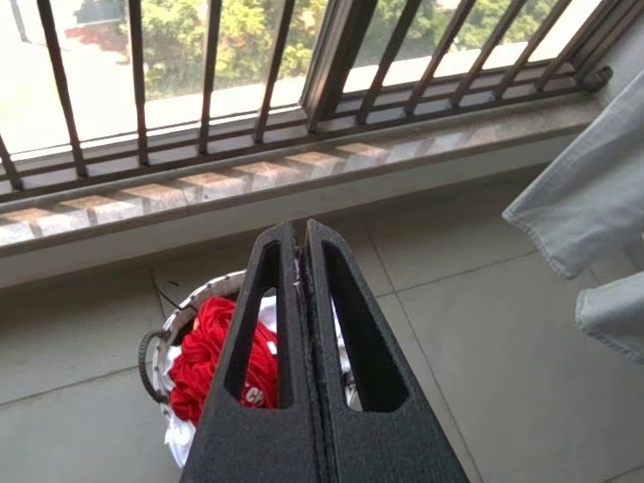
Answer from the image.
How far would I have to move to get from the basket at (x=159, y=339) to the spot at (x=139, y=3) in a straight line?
Close to 57.2 centimeters.
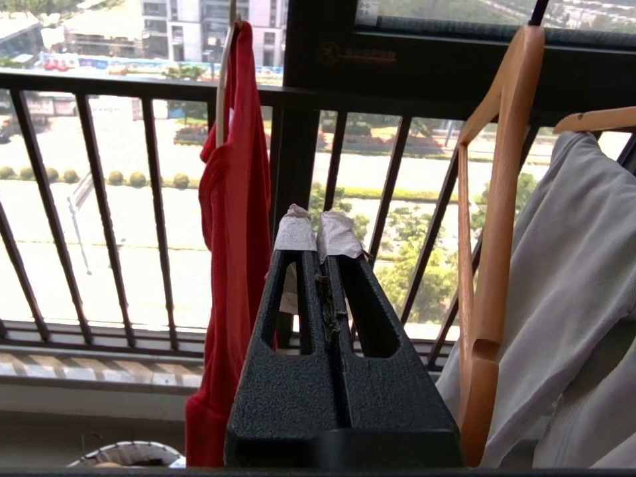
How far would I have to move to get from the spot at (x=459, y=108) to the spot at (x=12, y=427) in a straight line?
Close to 163.8 centimeters.
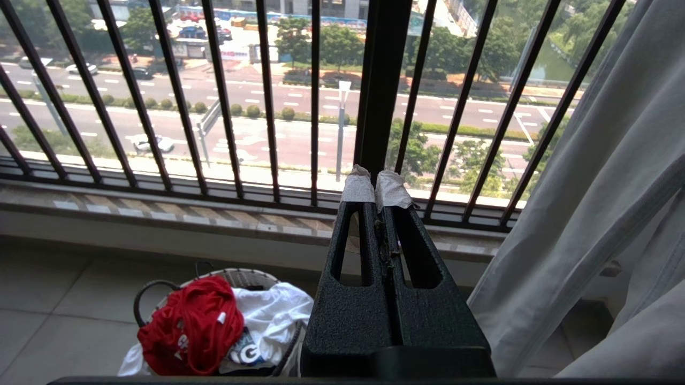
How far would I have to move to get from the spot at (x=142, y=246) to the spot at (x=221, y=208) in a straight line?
Close to 41.9 centimeters.
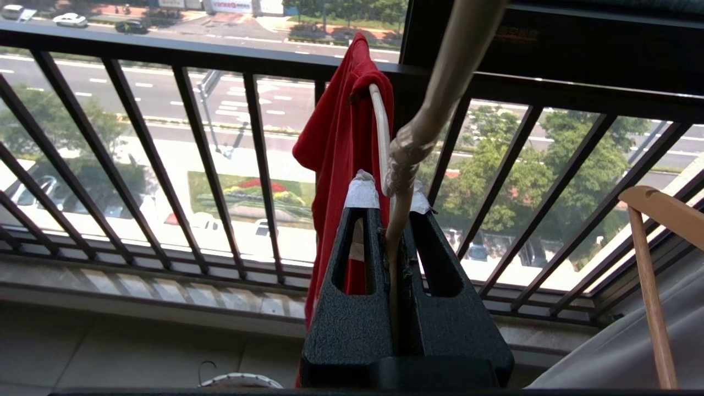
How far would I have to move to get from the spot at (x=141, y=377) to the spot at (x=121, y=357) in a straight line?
Close to 12.4 centimeters.
